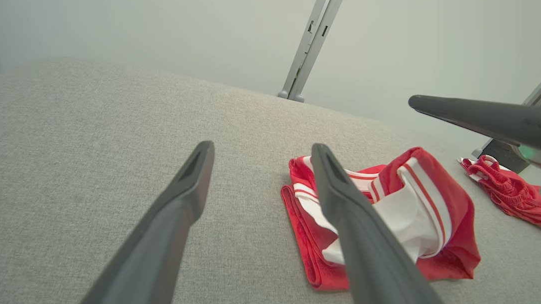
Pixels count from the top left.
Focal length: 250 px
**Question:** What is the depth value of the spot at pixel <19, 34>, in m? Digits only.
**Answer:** 0.649

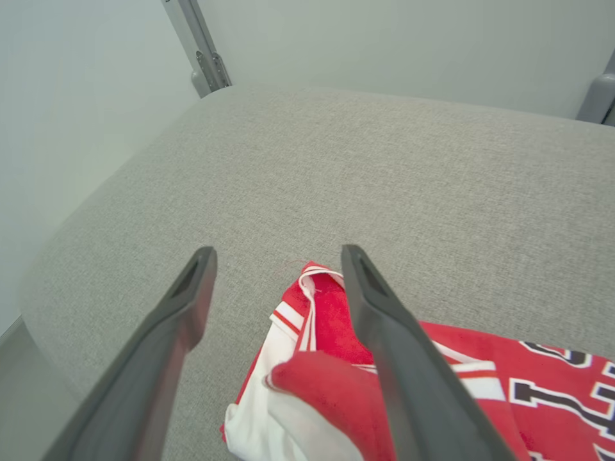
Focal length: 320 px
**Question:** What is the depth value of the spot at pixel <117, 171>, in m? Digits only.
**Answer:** 0.473

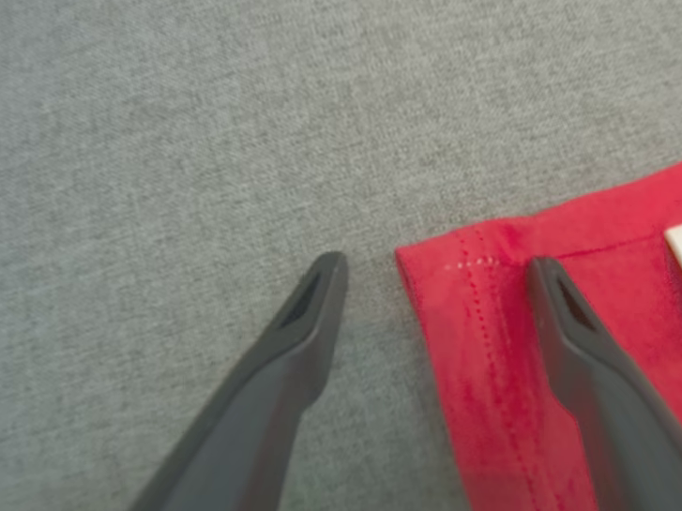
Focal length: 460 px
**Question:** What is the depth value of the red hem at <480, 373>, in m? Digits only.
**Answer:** 0.093

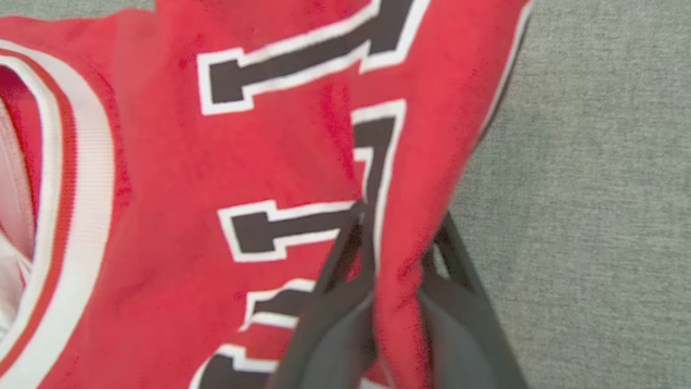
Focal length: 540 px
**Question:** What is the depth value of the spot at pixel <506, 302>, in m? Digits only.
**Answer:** 0.164

